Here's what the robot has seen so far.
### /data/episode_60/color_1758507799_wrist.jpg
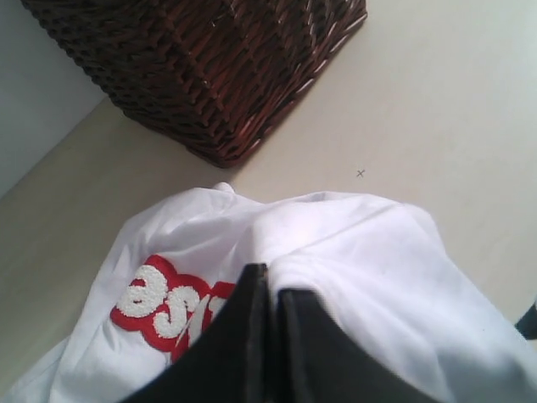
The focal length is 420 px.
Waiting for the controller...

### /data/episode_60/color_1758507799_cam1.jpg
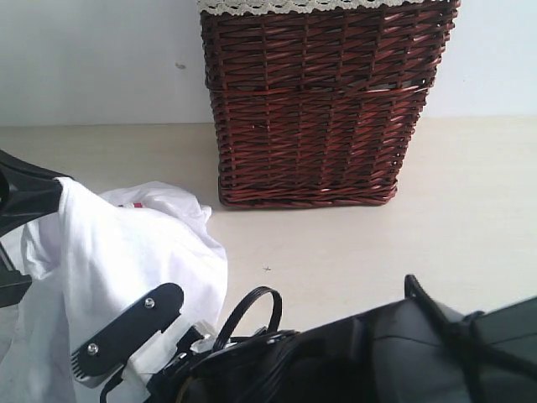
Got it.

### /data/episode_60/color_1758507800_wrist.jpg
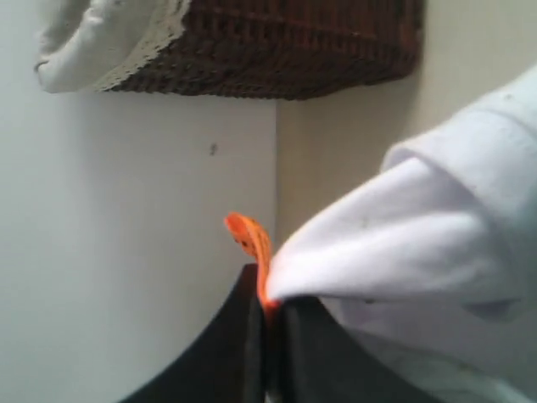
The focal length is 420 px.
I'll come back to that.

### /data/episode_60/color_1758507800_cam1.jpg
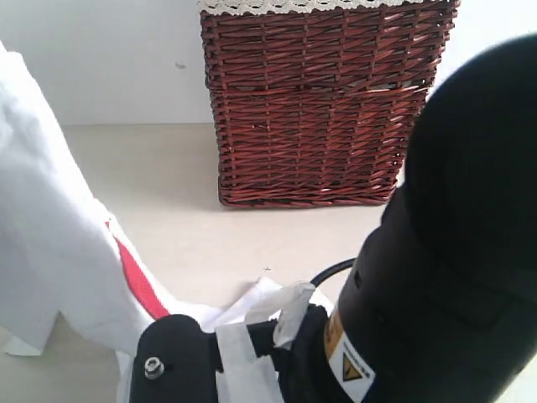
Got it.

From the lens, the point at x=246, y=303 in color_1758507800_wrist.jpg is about 9.3 centimetres away.
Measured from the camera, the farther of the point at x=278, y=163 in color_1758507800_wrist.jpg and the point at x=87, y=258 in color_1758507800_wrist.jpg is the point at x=278, y=163 in color_1758507800_wrist.jpg.
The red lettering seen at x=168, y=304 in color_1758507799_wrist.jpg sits 37.9 centimetres from the camera.
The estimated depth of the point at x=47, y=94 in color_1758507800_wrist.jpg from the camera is 49.3 centimetres.
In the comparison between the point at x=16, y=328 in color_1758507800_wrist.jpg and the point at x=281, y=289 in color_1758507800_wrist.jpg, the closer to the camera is the point at x=281, y=289 in color_1758507800_wrist.jpg.
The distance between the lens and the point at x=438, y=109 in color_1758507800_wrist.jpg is 47.5 centimetres.
